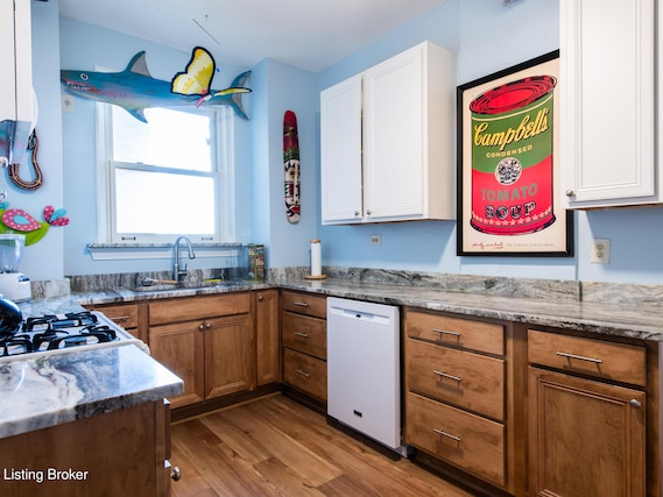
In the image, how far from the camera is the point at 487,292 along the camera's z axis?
2.34 meters

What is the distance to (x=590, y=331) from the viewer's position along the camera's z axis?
1.44 meters

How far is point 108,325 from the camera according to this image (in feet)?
5.01

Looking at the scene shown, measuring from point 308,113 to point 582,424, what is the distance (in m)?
3.02

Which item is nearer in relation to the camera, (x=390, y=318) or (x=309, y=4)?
(x=390, y=318)

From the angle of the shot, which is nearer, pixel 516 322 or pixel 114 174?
pixel 516 322

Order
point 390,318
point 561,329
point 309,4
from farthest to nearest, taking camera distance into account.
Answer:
point 309,4, point 390,318, point 561,329

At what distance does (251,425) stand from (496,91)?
99.5 inches

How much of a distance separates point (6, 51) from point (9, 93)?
0.39 ft

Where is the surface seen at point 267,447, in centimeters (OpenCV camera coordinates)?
(-37, 114, 231)

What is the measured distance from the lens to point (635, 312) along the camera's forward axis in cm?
164

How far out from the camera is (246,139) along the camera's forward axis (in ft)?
11.7

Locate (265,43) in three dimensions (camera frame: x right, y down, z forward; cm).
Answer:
(-51, -158, 309)

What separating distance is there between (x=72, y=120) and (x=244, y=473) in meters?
2.51

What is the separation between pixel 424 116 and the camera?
237cm

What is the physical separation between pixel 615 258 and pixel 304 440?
1.91 metres

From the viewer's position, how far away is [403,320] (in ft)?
7.04

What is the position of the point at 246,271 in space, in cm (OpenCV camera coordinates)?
(-74, 20, 351)

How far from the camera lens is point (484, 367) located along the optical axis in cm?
178

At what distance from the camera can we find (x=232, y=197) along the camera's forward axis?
3.50m

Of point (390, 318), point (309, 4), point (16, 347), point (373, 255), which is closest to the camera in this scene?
point (16, 347)

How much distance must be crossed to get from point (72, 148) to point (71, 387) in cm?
242

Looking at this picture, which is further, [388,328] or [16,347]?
[388,328]
